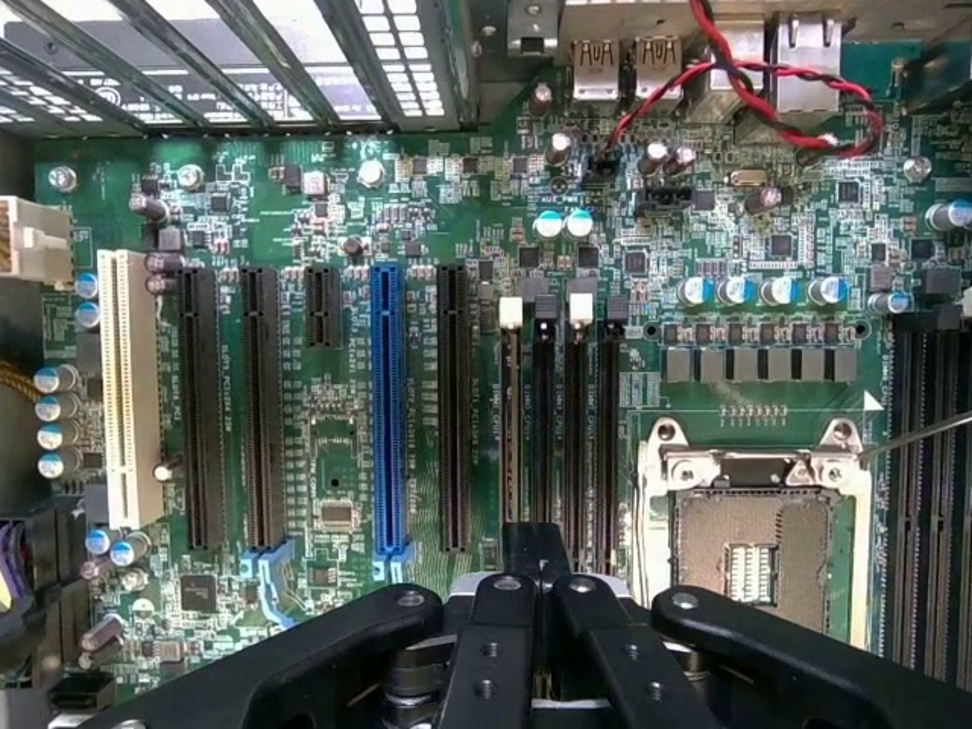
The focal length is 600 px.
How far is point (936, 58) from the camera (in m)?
0.171
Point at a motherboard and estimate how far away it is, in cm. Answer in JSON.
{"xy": [356, 353], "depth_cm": 19.4}
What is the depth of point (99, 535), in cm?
19.1
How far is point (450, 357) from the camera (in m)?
0.186
